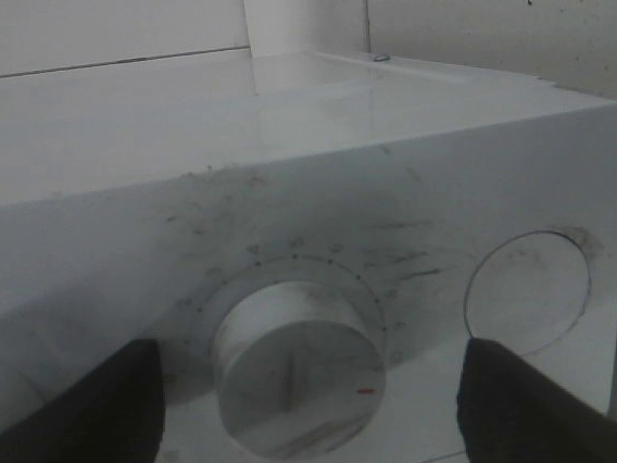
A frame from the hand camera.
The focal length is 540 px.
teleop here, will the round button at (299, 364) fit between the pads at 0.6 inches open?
no
